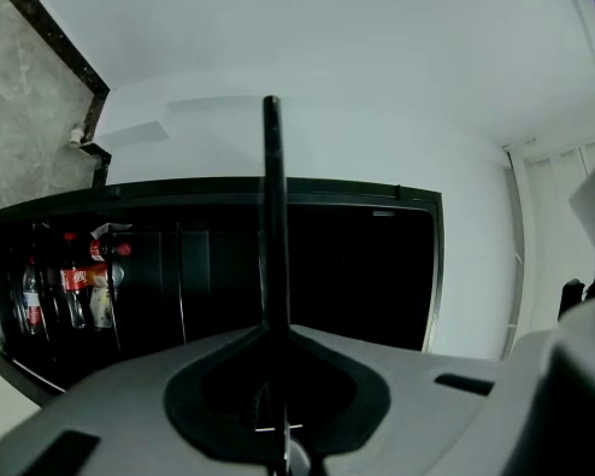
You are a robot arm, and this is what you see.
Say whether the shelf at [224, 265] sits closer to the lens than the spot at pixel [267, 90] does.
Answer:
yes
